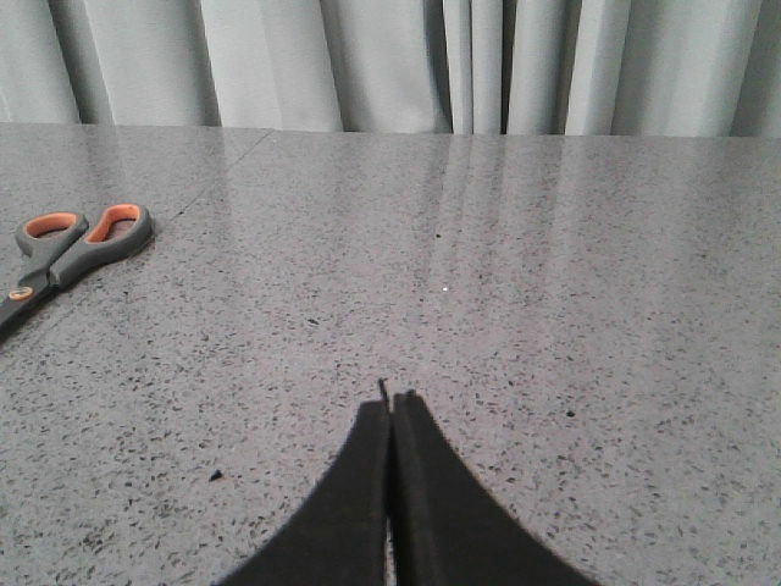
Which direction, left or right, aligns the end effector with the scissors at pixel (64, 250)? left
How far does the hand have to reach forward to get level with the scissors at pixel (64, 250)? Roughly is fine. 9 inches
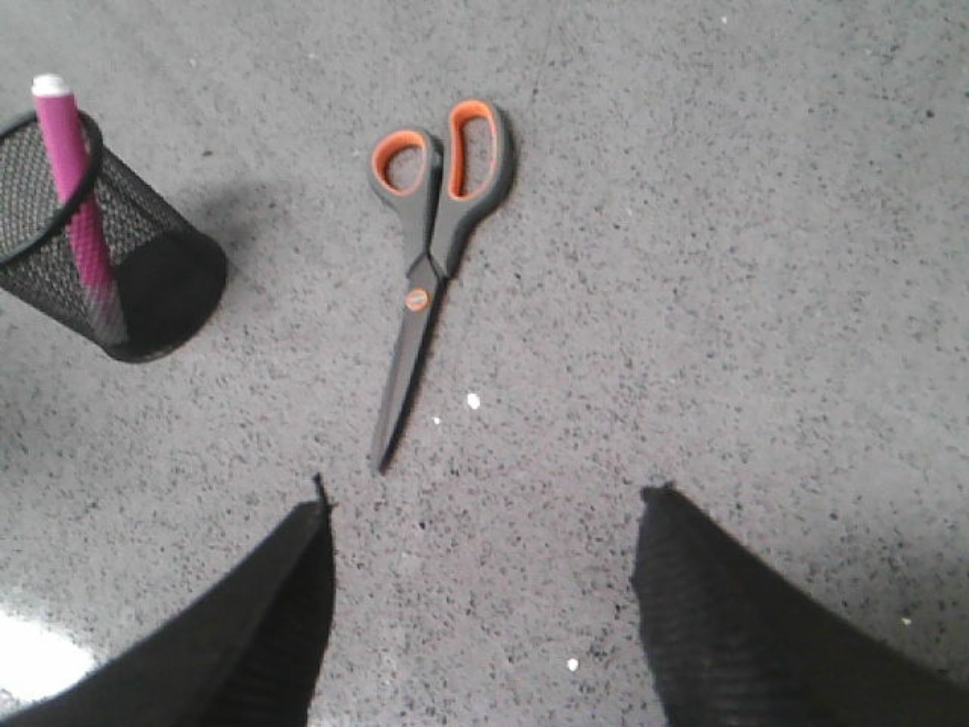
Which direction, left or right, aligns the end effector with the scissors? left
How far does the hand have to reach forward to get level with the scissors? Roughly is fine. 10 inches
